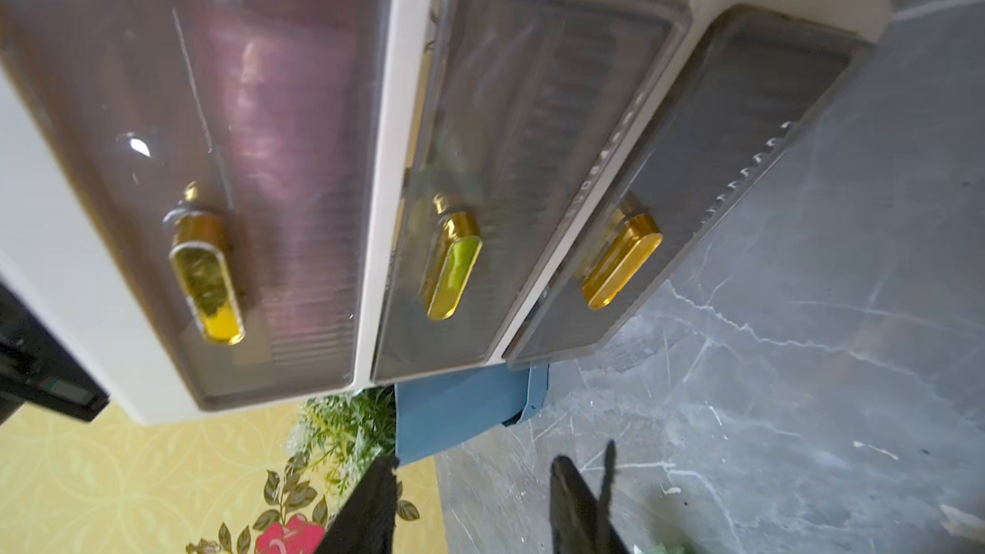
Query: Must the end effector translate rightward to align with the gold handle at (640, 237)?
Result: yes
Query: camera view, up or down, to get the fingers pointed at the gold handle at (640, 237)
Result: up
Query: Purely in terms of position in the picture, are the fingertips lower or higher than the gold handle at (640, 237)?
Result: lower
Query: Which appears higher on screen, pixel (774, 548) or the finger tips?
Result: the finger tips
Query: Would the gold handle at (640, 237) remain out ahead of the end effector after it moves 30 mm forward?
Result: yes
